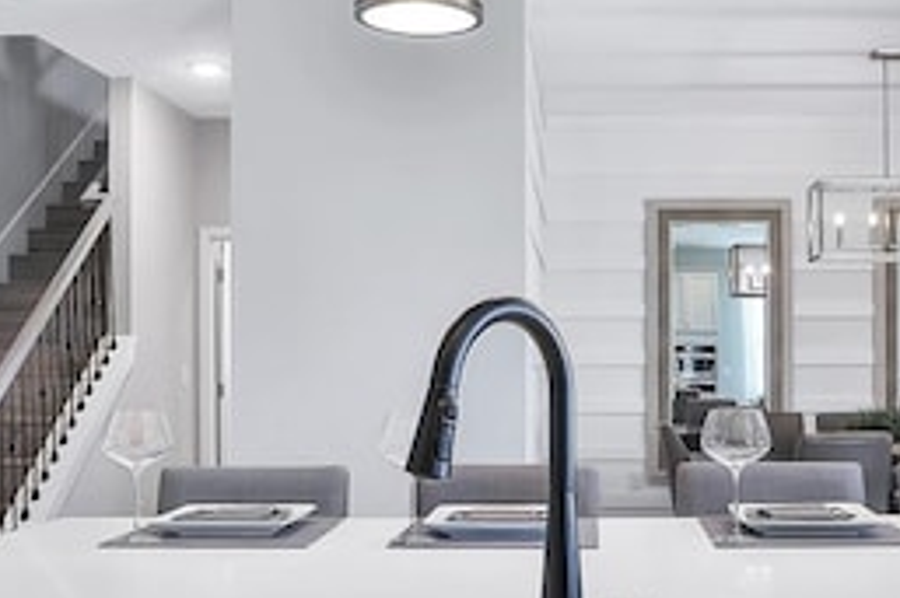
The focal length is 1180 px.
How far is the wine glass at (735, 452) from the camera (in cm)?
195.9
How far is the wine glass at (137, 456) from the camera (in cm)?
205.5
